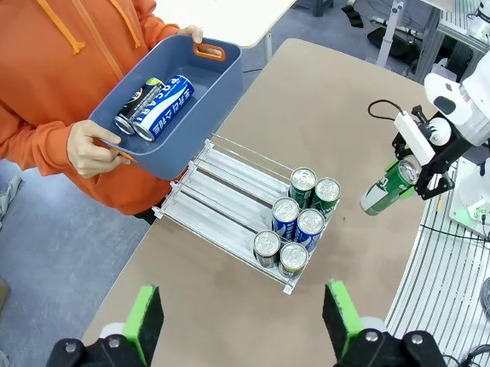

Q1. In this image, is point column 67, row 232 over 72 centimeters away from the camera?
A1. yes

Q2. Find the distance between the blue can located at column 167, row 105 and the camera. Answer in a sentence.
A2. The picture puts the blue can located at column 167, row 105 at a depth of 55.1 centimeters.

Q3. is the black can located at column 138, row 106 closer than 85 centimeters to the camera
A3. yes

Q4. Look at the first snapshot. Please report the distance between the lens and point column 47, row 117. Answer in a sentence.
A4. Along the camera's viewing axis, point column 47, row 117 is 51.3 centimeters out.

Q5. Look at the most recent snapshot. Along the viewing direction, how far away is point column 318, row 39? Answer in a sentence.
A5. As far as I can tell, point column 318, row 39 is 234.6 centimeters from the camera.

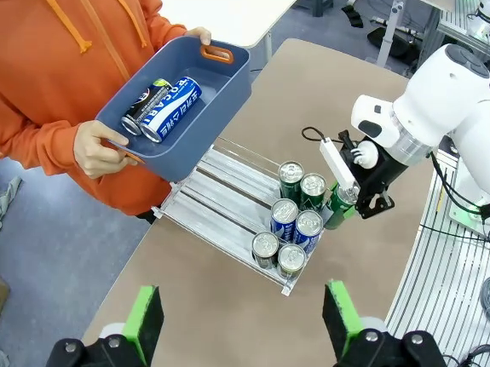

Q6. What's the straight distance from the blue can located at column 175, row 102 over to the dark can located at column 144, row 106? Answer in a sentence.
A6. The distance from the blue can located at column 175, row 102 to the dark can located at column 144, row 106 is 5.9 centimeters.

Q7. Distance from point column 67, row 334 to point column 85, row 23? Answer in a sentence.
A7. A string stretched from point column 85, row 23 to point column 67, row 334 would measure 168.9 centimeters.

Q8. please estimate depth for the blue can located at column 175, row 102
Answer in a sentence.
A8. The depth of the blue can located at column 175, row 102 is 54.1 centimeters.

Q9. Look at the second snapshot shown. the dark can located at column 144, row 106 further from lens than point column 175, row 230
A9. no

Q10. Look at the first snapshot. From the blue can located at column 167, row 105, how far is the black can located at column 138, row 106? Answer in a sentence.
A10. The direct distance between the blue can located at column 167, row 105 and the black can located at column 138, row 106 works out to 5.6 centimeters.

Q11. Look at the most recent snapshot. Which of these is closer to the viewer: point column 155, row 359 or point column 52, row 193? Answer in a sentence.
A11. Point column 155, row 359 and point column 52, row 193 differ in depth, and the closer of them is point column 155, row 359.

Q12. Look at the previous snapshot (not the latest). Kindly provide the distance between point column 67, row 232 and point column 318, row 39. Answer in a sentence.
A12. The real-world distance between point column 67, row 232 and point column 318, row 39 is approximately 241.5 centimeters.

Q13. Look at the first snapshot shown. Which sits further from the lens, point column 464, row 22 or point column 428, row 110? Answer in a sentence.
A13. Of the two, point column 428, row 110 and point column 464, row 22, the farther is point column 464, row 22.

